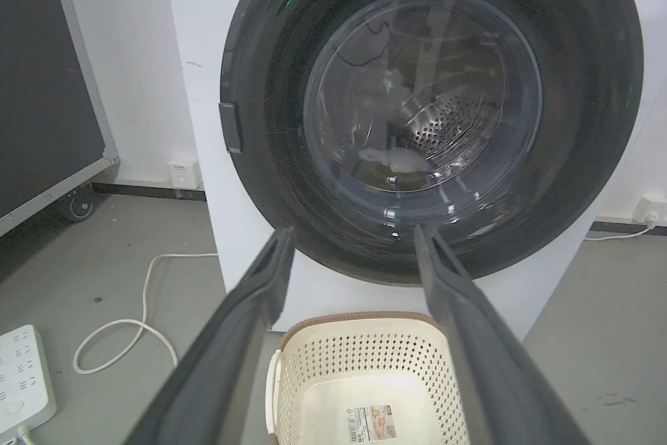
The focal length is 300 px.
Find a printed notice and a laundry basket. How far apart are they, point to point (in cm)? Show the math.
Printed notice: at (370, 419), depth: about 53.0 cm
Laundry basket: at (362, 388), depth: about 57.5 cm
Offset in the image plane: about 3.4 cm
Depth offset = 57.5 - 53.0 = 4.5 cm
Total distance = sqrt(offset in the image plane^2 + depth offset^2) = sqrt(3.4^2 + 4.5^2) = 5.6 cm
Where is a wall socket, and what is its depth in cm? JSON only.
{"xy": [653, 204], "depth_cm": 101.5}
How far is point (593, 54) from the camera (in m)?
0.316
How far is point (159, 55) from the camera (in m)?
0.877
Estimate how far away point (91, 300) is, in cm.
71.5
